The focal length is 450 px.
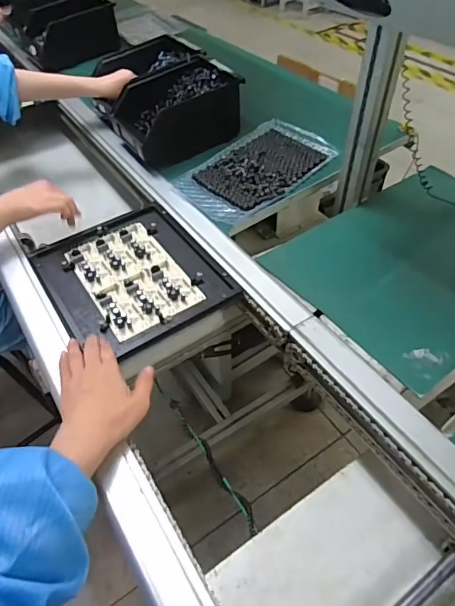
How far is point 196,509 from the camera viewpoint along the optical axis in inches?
43.72

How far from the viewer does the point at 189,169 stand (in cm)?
80.6

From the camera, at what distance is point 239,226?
723 millimetres

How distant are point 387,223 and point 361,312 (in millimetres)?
198

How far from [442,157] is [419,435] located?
2.42 meters

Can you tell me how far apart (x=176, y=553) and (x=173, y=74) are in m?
0.80

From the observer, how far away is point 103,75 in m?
0.88

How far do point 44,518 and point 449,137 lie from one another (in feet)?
8.82

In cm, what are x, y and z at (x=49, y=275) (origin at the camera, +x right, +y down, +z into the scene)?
(-26.3, -4.1, 65.3)

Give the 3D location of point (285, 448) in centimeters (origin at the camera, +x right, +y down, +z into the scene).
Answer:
(14.6, 36.9, 119.6)

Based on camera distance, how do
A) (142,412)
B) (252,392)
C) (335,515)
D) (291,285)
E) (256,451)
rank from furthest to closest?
(252,392), (256,451), (291,285), (335,515), (142,412)

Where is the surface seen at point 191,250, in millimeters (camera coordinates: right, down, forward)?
(-57, -83, 696)

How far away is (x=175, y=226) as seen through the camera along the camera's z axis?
726mm

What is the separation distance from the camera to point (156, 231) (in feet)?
2.36

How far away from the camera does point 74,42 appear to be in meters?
1.08

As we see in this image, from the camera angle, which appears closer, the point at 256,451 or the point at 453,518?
the point at 453,518

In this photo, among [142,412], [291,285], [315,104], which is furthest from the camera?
[315,104]

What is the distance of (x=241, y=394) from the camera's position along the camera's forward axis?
4.313ft

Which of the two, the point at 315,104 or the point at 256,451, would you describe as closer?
the point at 315,104

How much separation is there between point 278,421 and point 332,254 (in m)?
0.63

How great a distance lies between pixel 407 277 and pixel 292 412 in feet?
2.13

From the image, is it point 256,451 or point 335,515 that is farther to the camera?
point 256,451

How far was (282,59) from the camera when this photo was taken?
58.86 inches
